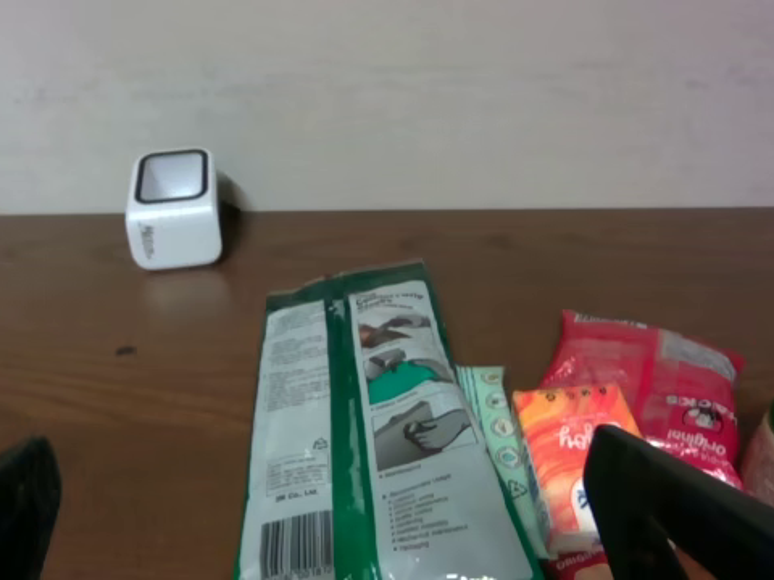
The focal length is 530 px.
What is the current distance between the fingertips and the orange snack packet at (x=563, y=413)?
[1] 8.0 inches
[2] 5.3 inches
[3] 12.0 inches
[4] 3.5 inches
1
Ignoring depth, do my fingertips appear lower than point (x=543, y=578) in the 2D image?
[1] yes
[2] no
2
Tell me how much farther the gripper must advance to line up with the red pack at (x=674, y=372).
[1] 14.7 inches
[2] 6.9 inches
2
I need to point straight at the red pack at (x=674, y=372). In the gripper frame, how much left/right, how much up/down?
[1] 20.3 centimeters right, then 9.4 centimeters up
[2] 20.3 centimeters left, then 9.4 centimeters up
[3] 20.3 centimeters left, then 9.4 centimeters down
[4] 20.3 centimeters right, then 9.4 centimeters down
4
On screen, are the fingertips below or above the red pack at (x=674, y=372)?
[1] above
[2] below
2
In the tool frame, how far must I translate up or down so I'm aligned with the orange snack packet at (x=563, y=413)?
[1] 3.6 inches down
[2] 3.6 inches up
1
